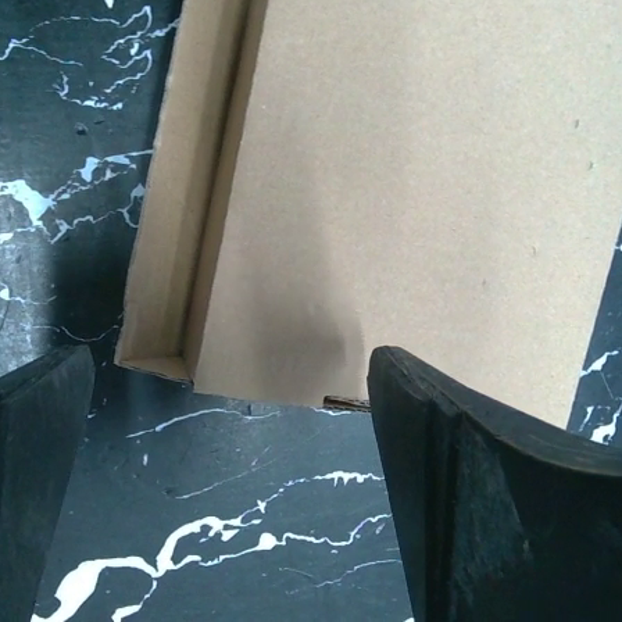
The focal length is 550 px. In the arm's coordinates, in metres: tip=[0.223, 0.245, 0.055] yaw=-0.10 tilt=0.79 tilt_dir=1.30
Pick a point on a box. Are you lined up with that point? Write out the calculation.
Box: pixel (436, 136)
Spot straight below the gripper: (222, 349)
Error right in the image ≈ 0.064 m
Error up in the image ≈ 0.062 m
Image right, in the arm's axes = (cos(yaw), sin(yaw)) = (cos(-0.10), sin(-0.10)) = (0.995, -0.100)
Image up, in the arm's axes = (-sin(yaw), cos(yaw)) = (0.100, 0.995)
Move = error right * image right + error up * image up = 0.064 * (0.995, -0.100) + 0.062 * (0.100, 0.995) = (0.070, 0.055) m
Goal = tip + move = (0.223, 0.245) + (0.070, 0.055) = (0.293, 0.300) m
Length of the move = sqrt(0.070^2 + 0.055^2) = 0.089 m
Lined up (within 0.02 m)? 0.089 >= 0.02, so no
